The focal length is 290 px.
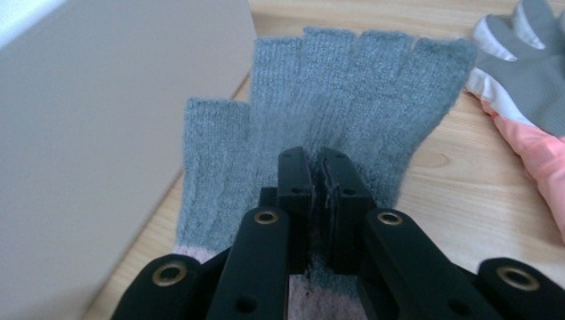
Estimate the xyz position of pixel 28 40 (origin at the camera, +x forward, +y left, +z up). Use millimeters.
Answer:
(123, 108, 52)

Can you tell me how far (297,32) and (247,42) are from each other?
0.077 meters

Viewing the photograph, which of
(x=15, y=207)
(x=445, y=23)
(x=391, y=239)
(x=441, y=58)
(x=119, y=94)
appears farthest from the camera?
(x=445, y=23)

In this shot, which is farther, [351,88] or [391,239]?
[351,88]

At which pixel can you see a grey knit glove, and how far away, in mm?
(333, 106), 111 mm

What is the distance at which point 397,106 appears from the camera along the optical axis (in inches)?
4.16

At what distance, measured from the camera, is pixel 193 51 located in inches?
8.40

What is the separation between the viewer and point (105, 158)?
174mm

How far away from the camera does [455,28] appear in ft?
0.939

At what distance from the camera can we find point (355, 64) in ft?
0.362

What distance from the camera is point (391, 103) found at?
0.348 ft

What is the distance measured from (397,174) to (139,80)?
159 millimetres

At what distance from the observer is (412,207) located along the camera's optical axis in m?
0.198

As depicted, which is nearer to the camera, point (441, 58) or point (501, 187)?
point (441, 58)

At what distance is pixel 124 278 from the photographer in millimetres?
203

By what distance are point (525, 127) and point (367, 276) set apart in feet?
0.618

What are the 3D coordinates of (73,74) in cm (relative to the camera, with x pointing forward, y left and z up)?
(14.3, 10.4, 4.3)

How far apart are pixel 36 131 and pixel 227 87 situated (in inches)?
6.06
